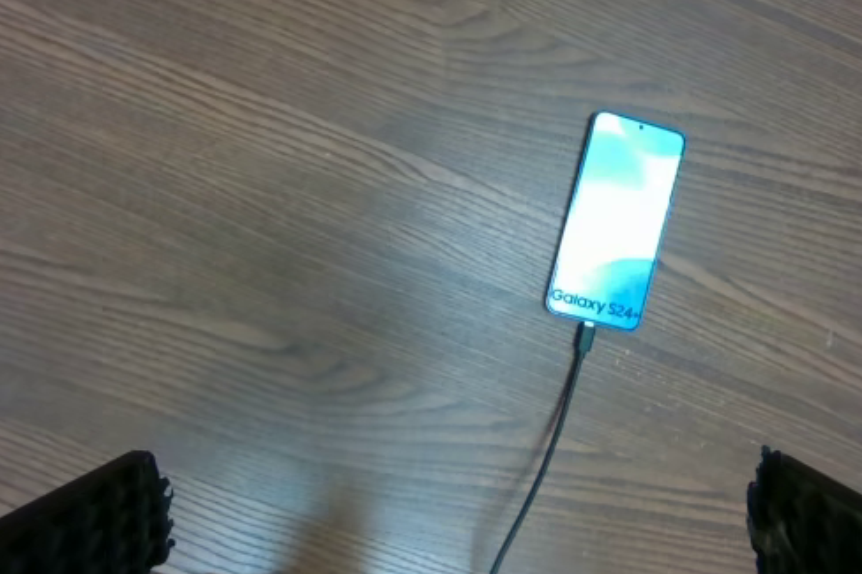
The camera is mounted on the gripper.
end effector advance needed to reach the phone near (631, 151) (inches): 14.2
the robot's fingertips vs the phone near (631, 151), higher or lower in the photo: lower
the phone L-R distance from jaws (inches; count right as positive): +5.6
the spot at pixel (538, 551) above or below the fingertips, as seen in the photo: below
